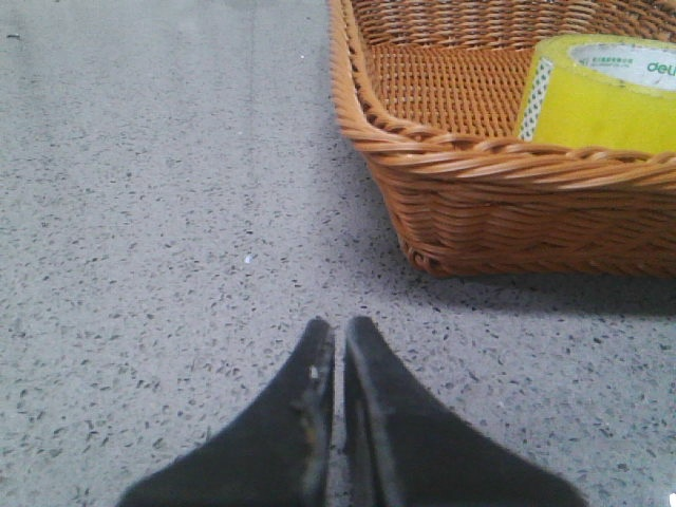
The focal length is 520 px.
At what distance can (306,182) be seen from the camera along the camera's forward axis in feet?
0.857

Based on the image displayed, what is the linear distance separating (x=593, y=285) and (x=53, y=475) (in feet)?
0.633

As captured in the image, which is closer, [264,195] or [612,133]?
[612,133]

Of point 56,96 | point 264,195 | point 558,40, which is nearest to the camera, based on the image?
point 264,195

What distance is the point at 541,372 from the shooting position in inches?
6.68

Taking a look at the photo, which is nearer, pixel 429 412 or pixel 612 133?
pixel 429 412

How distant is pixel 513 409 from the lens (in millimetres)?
158

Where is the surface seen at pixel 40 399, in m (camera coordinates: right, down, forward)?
(-0.085, 0.048, 0.150)

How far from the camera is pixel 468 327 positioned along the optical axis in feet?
0.606

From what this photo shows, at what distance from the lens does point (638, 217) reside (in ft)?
0.562

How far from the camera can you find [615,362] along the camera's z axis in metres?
0.175

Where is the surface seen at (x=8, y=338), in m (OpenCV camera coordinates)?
(-0.105, 0.034, 0.168)

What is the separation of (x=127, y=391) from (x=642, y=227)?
173 millimetres

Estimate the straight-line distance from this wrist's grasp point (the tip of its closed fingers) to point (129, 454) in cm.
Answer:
6.4

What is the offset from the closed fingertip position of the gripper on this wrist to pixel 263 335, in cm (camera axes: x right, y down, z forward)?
(-2.5, 0.2, 5.9)

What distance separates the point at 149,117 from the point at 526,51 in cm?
29.9

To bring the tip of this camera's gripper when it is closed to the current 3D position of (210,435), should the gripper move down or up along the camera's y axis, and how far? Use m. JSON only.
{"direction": "down", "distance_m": 0.023}

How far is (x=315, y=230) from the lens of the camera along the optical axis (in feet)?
0.745

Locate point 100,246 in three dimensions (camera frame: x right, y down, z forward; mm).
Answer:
(-95, 6, 209)

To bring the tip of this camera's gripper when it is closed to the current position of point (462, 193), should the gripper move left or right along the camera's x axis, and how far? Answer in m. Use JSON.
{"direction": "right", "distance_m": 0.038}

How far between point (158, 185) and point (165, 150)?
0.121 feet

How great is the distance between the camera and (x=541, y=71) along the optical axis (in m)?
0.241

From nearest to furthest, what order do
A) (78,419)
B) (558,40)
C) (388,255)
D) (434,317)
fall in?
(78,419), (434,317), (388,255), (558,40)

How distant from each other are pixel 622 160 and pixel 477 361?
0.076 m

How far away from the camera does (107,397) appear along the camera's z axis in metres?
0.152

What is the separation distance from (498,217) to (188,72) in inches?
11.36

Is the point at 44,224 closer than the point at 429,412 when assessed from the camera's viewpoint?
No
